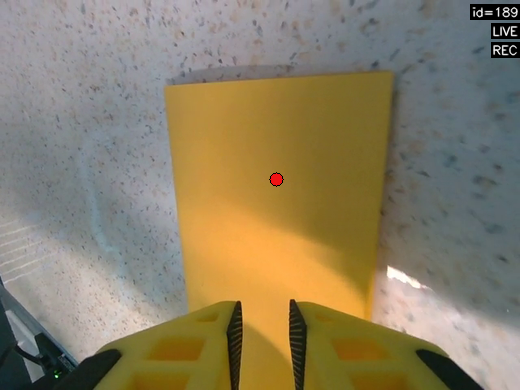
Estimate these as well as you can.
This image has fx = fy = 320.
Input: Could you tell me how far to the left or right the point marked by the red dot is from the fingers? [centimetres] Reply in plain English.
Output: Taken left-right from the claw, the point marked by the red dot is located 0.4 cm right.
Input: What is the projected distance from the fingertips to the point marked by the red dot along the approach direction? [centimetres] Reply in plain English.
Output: The approach depth from the fingertips to the point marked by the red dot is about 3.9 cm.
